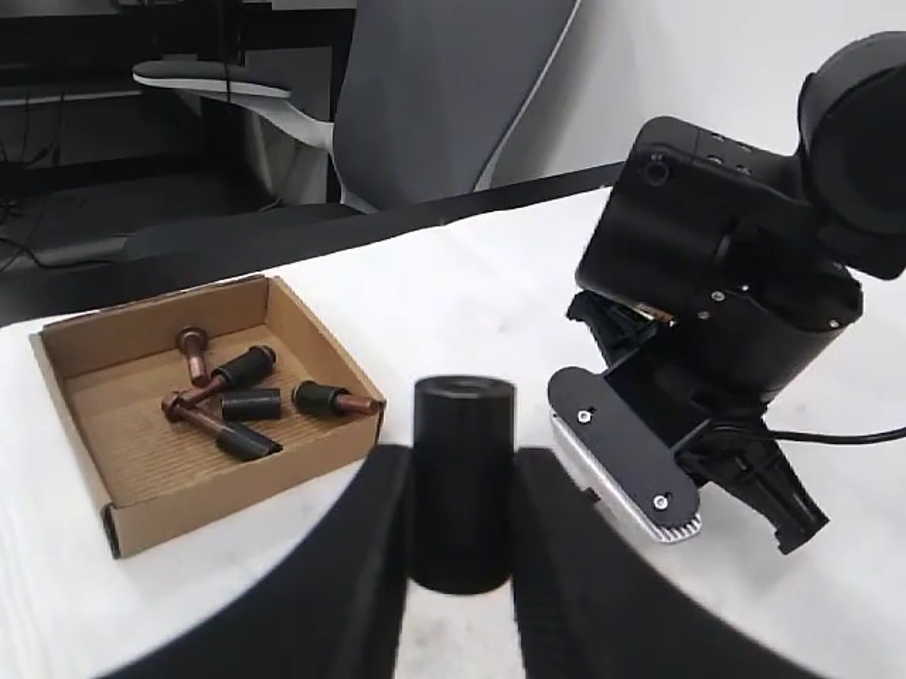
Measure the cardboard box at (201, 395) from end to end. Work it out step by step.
True size: about 15.3 cm
Edge pixels: (74, 446), (337, 343)
Size in the image = sqrt((337 - 74)^2 + (446 - 343)^2) = 282 px
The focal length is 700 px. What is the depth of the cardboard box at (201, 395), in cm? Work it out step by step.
Distance = focal length * true size / size in the image = 700 * 15.3 / 282 = 38.0 cm
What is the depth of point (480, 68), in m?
0.960
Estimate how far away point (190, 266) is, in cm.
56.2
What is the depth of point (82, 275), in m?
0.535
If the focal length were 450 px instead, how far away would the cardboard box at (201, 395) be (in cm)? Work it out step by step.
Distance = focal length * true size / size in the image = 450 * 15.3 / 282 = 24.4 cm
